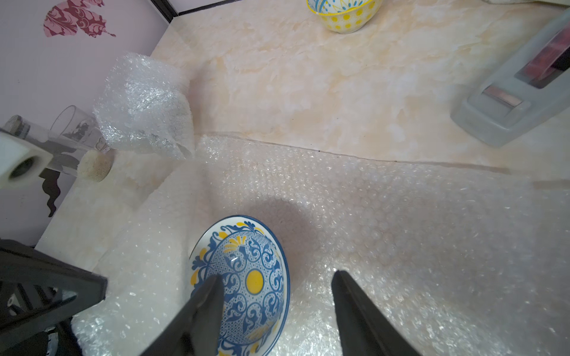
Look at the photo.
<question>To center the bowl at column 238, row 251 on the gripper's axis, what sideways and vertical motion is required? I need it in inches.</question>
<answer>Move 2 in to the left and 4 in down.</answer>
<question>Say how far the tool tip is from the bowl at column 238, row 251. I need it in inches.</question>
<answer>6 in in a straight line.</answer>
